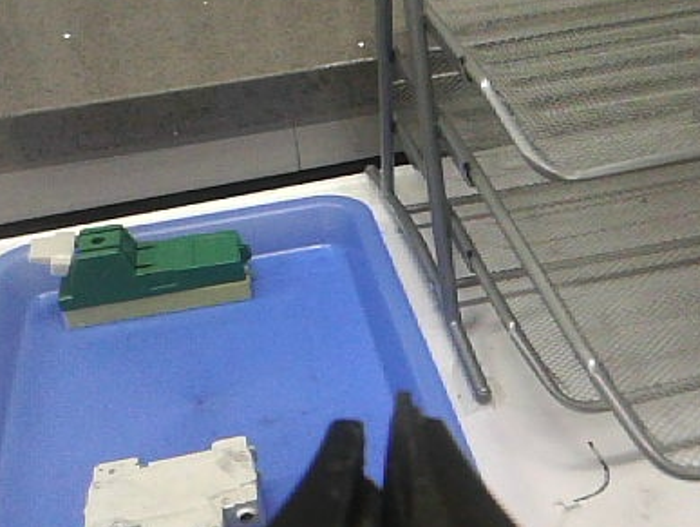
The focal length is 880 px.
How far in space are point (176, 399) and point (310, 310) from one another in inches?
4.12

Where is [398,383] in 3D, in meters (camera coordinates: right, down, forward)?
(0.027, 0.066, 0.487)

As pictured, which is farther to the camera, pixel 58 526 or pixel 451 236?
pixel 451 236

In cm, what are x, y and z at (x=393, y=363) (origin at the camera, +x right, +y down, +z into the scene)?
(2.5, 5.6, 50.0)

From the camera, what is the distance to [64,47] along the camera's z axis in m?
0.75

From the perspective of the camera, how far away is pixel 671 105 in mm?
424

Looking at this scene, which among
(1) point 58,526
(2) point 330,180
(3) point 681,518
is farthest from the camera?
(2) point 330,180

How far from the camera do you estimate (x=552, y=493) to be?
43.3 cm

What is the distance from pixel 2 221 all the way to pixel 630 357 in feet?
1.55

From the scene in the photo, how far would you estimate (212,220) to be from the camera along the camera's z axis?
620 mm

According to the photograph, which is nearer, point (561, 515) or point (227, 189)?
point (561, 515)

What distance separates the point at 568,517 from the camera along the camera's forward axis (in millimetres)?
421

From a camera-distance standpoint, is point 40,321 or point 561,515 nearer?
point 561,515

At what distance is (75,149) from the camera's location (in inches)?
26.25

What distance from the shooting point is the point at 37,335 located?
57.7cm

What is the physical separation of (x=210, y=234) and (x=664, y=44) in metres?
0.31

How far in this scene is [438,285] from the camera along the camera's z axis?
0.55 meters

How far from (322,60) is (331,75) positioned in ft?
0.04

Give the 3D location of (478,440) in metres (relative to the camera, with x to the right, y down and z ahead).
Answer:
(0.068, 0.094, 0.466)

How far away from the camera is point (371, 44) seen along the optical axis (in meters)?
0.70

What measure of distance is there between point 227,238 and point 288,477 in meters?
0.19

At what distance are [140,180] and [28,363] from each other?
0.629 ft

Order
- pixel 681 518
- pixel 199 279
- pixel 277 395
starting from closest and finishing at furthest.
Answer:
pixel 681 518 → pixel 277 395 → pixel 199 279
